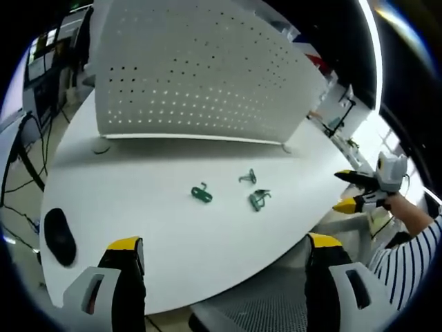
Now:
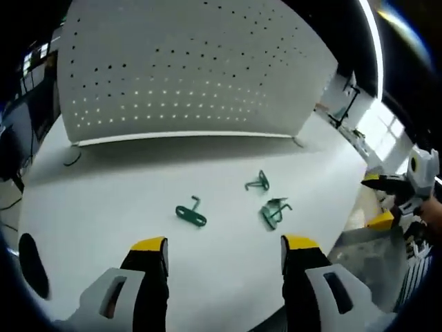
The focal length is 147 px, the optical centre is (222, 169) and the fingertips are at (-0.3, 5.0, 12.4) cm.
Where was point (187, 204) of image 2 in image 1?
[199, 186]
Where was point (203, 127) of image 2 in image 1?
[209, 131]
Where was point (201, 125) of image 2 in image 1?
[208, 129]
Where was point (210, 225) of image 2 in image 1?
[214, 203]
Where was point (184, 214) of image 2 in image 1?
[197, 193]
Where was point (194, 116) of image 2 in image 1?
[203, 121]
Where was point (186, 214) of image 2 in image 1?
[199, 193]
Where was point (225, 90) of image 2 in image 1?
[229, 100]
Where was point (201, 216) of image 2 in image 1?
[209, 194]
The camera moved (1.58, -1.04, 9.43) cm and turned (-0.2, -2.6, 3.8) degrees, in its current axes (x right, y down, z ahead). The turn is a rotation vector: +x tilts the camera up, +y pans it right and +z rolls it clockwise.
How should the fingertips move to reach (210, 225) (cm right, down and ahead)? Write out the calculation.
In image 1: (214, 203)
Lens distortion: too large to triangulate
Depth by eye ≈ 19.9 cm
Right of the camera ≈ -1.7 cm
Down from the camera ≈ 8.1 cm
From the fingertips = (right, down, depth) - fingertips = (-1.7, 8.1, 19.9) - (-0.3, 5.0, 12.4) = (-1.4, 3.1, 7.5) cm
Would the fingertips close on that exact spot? no
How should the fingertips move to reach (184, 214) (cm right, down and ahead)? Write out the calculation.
In image 1: (197, 193)
Lens distortion: small
With the camera's turn undone = (197, 193) rotated by (0.2, 2.6, -3.8) degrees = (205, 194)
Parallax in x = 205 - 184 = 21 px
Pixels from centre = 205 - 222 = -17 px
Depth = (focal length × move right - pixels from centre × move ahead) / parallax = (147 × 1.58 - (-17) × 9.43) / 21 = (232.26 - (-160.31)) / 21 = 392.57 / 21 = 18.7 cm
Right of the camera ≈ -5.1 cm
Down from the camera ≈ 6.1 cm
From the fingertips = (right, down, depth) - fingertips = (-5.1, 6.1, 18.7) - (-0.3, 5.0, 12.4) = (-4.8, 1.1, 6.3) cm
Would the fingertips close on that exact spot? no
